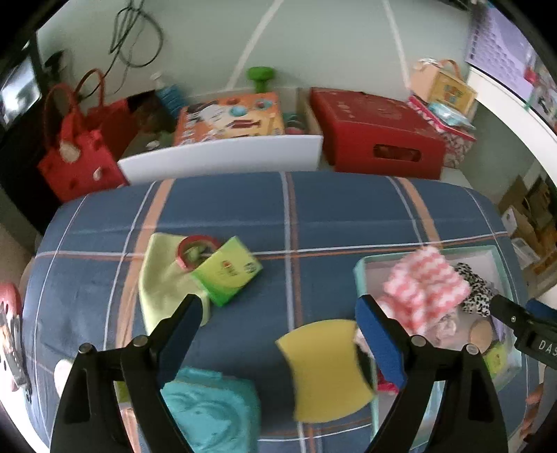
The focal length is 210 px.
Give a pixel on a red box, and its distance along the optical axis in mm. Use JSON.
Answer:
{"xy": [376, 132], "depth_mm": 385}

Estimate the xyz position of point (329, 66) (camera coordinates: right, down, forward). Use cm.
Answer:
(14.9, -49.7, 45.4)

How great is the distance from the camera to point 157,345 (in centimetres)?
6.5

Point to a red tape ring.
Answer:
(195,251)

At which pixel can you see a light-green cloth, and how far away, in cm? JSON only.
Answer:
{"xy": [160, 279], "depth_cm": 22.8}

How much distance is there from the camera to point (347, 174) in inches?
13.75

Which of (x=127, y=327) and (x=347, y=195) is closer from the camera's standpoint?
(x=127, y=327)

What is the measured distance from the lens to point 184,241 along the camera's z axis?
24.4cm

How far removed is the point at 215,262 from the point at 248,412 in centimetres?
14.8

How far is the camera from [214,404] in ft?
0.344

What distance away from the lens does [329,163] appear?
458mm

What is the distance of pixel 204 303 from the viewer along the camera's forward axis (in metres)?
0.215

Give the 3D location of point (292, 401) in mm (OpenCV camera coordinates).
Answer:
(15, 163, 169)

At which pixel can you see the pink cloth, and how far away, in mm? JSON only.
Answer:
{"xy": [425, 286], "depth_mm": 182}

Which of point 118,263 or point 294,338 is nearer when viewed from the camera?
point 294,338

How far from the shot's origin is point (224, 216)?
290 millimetres

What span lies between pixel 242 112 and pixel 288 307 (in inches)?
15.88

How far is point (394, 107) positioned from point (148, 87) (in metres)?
0.718

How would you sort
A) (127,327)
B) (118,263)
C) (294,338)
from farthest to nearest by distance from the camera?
(118,263) → (127,327) → (294,338)

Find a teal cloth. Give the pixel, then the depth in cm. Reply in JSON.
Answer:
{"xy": [209, 408], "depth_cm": 10.2}

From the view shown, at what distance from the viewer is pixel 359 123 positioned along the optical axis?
374 millimetres

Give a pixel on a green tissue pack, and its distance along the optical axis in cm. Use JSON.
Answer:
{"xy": [226, 275], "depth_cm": 21.6}

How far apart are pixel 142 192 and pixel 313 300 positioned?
0.334 m
